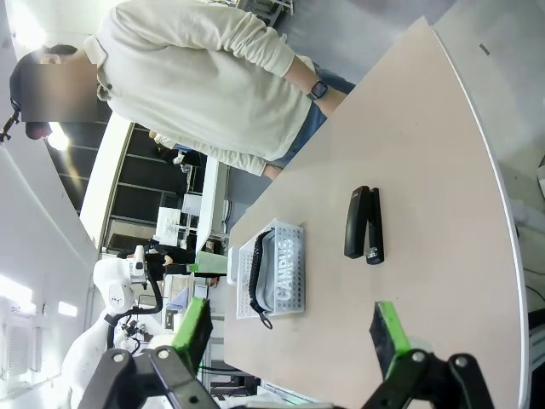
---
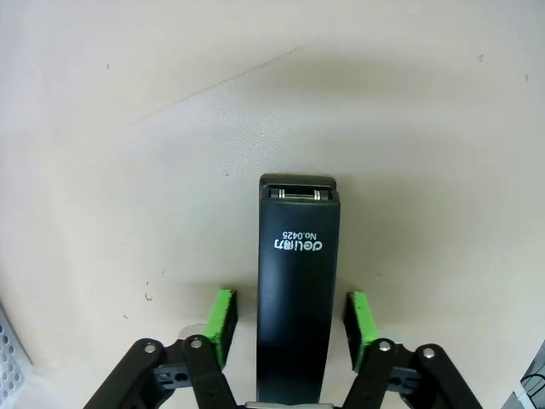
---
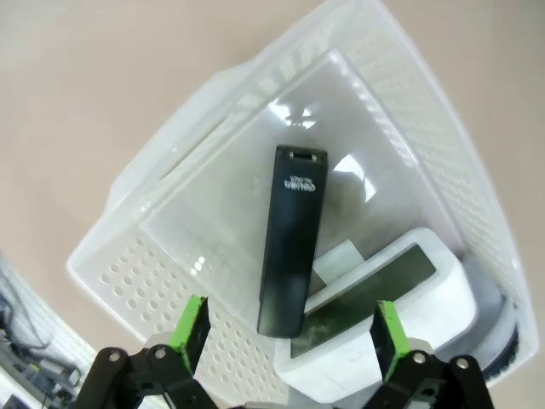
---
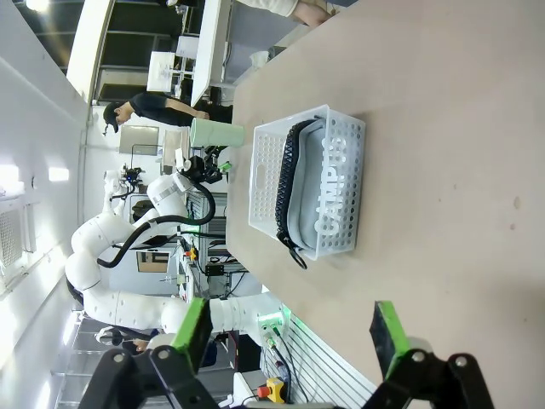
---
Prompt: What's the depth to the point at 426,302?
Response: roughly 322 mm

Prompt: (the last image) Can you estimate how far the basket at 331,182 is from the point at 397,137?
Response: roughly 108 mm

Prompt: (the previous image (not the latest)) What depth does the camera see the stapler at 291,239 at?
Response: roughly 180 mm

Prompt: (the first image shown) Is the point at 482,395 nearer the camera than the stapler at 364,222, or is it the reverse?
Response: the point at 482,395

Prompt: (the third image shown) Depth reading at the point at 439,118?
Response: roughly 161 mm

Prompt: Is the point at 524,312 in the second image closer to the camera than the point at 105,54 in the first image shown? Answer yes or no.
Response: yes

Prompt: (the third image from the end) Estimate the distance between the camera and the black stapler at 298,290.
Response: roughly 103 mm

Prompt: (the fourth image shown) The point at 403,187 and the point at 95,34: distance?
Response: roughly 6717 mm

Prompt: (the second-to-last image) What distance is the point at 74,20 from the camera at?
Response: roughly 173 mm

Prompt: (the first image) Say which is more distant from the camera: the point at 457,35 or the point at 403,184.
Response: the point at 457,35

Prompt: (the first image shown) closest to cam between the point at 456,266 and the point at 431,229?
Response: the point at 456,266

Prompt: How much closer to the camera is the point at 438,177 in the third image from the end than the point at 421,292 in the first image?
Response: 228 mm

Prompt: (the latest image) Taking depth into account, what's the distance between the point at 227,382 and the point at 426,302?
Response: roughly 3139 mm

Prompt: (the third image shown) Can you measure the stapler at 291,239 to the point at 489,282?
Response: roughly 139 mm

